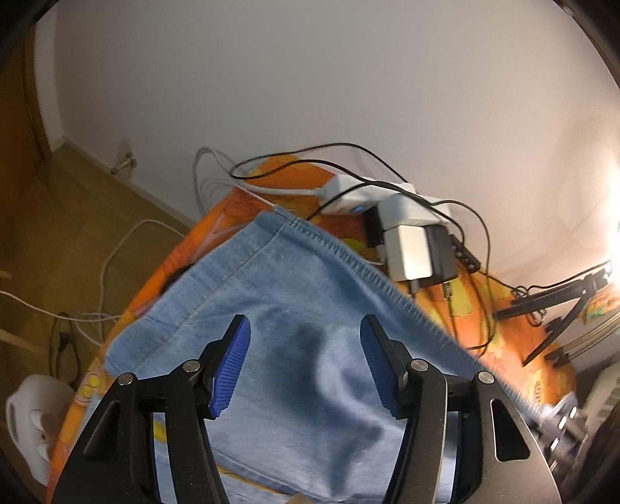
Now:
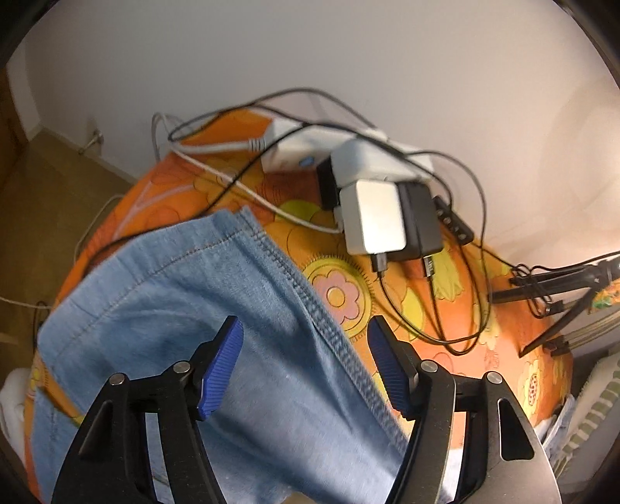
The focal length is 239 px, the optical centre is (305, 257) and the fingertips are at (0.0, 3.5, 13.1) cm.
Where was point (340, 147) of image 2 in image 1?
[386, 199]
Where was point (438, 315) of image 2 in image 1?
[455, 329]
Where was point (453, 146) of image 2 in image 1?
[464, 194]
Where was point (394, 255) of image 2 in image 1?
[423, 281]
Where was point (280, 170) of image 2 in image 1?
[335, 214]
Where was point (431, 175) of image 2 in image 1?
[449, 219]
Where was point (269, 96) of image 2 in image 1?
[316, 147]
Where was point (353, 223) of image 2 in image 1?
[395, 257]
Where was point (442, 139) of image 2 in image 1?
[455, 188]
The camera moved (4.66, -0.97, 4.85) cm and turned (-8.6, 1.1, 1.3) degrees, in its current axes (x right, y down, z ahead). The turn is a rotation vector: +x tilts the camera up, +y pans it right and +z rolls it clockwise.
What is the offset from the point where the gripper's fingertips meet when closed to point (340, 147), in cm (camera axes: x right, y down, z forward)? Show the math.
Match in image 1: (386, 199)
Lens distortion: too large to triangulate
Depth ≈ 15.6 cm
Right of the camera ≈ 2.5 cm
Down from the camera ≈ -7.8 cm
From the fingertips = (right, down, depth) − fingertips = (2.5, -7.8, 15.6) − (0.0, 3.5, 13.1) = (2.5, -11.3, 2.5) cm
Between the fingers? no
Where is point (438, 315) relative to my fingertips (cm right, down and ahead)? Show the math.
Match in image 1: (455, 329)
Lens distortion: too large to triangulate
Depth ≈ 18.4 cm
Right of the camera ≈ 11.8 cm
Down from the camera ≈ 5.2 cm
From the fingertips = (right, down, depth) − fingertips = (11.8, 5.2, 18.4) − (0.0, 3.5, 13.1) = (11.8, 1.7, 5.3) cm
Between the fingers? no
